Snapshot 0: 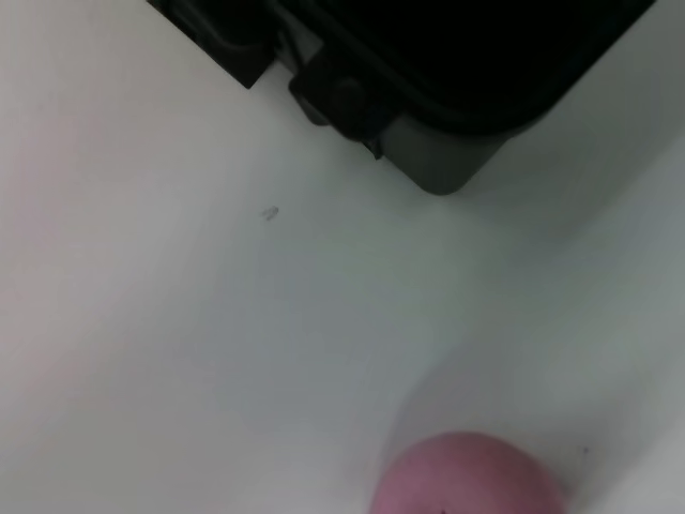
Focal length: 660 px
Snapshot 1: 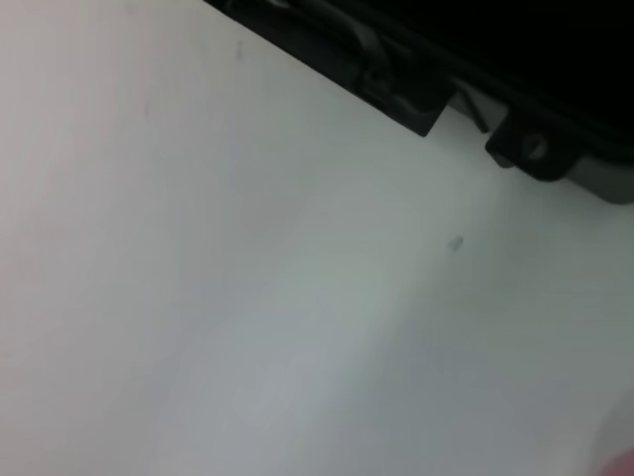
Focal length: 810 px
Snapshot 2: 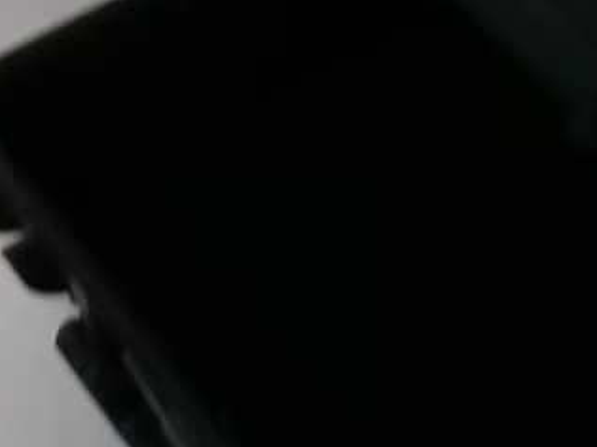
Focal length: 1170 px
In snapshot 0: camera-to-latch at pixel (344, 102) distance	13 cm
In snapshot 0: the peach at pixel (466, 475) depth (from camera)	20 cm
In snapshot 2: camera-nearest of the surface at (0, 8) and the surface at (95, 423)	the surface at (95, 423)
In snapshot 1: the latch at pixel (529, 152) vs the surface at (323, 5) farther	the surface at (323, 5)
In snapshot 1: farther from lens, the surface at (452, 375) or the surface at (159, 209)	the surface at (159, 209)
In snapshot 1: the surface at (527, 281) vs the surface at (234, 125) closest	the surface at (527, 281)
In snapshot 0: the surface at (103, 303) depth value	23 cm
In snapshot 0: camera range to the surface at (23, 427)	23 cm
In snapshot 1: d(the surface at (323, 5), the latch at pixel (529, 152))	7 cm
